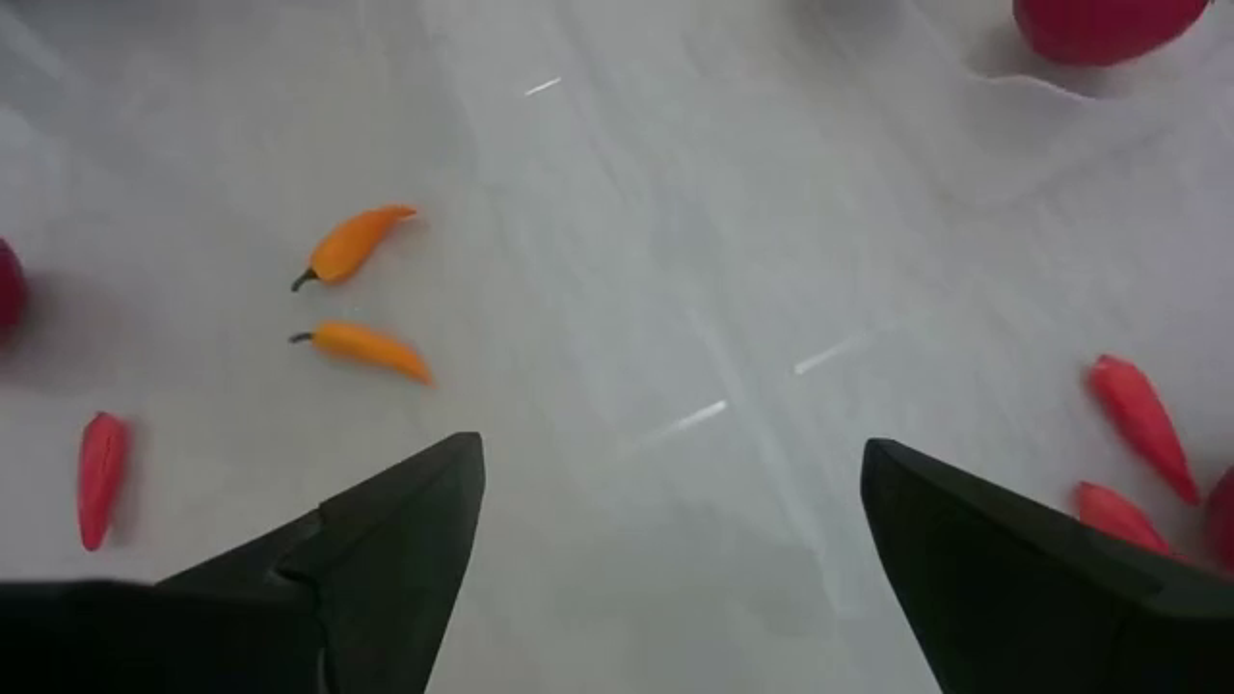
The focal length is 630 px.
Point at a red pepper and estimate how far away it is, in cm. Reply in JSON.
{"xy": [1121, 384], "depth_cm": 23.7}
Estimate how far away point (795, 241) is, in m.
0.276
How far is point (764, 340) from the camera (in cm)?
26.5
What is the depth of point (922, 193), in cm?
27.7
